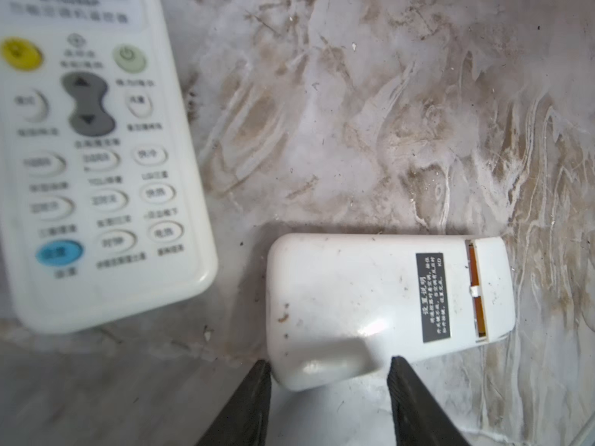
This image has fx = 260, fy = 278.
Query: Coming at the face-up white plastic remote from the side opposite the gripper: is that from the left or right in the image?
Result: Left
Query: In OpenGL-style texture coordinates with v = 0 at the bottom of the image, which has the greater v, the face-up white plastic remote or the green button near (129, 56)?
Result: The green button
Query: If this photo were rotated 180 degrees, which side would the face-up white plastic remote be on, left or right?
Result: Right
